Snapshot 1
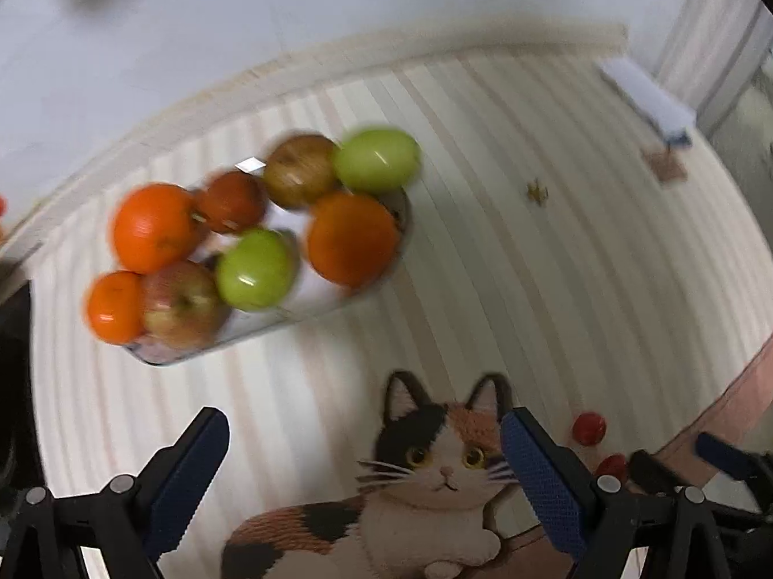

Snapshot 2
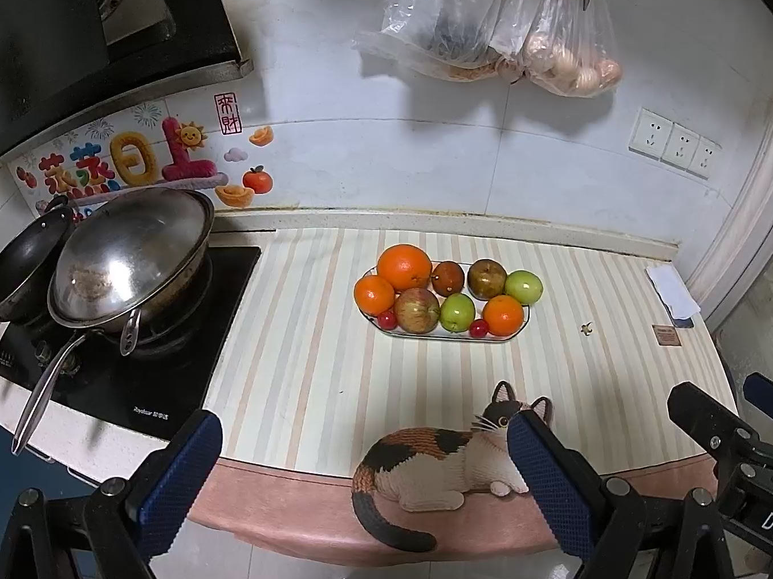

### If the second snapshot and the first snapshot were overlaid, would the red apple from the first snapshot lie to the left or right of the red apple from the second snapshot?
left

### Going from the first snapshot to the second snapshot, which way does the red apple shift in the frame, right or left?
right

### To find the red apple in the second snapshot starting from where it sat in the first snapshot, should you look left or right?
right

